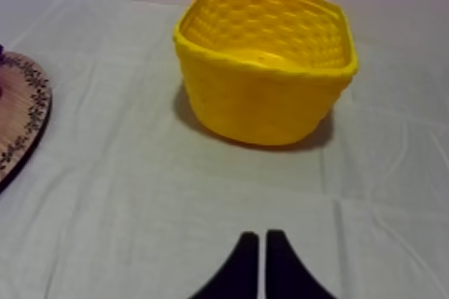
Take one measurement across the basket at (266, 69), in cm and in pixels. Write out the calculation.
Physical size ≈ 16.0 cm
Opposite edges: (182, 72), (356, 72)
Size in pixels = 356 - 182 = 174 px
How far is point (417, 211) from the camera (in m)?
0.37
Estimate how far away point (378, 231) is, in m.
0.34
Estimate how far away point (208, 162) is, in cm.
34.9
